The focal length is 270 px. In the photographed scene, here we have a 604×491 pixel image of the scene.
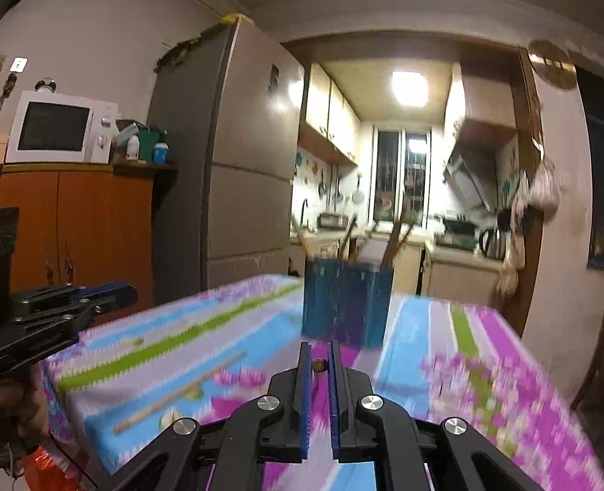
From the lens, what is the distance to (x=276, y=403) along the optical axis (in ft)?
0.226

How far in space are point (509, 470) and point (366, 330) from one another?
394 mm

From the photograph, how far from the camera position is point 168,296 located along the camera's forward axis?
109.0 cm

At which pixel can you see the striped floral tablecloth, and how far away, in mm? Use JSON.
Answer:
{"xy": [429, 330], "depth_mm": 490}

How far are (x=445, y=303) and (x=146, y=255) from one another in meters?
1.068

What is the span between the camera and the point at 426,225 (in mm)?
3276

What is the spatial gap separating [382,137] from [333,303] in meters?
3.517

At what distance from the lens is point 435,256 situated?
58.01 inches

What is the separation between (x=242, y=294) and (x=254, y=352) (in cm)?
31.6

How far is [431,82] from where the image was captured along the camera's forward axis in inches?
79.13

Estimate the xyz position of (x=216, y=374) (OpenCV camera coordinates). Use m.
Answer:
(-0.115, 0.165, 0.319)

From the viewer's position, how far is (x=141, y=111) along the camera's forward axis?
113.8 cm

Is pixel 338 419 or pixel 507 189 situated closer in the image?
pixel 338 419

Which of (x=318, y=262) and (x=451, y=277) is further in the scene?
(x=451, y=277)

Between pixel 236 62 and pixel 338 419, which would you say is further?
pixel 236 62

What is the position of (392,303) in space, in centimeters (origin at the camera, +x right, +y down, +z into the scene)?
(23.4, 14.9, 67.4)

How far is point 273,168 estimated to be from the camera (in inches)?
47.94

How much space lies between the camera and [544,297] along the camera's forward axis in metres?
0.966
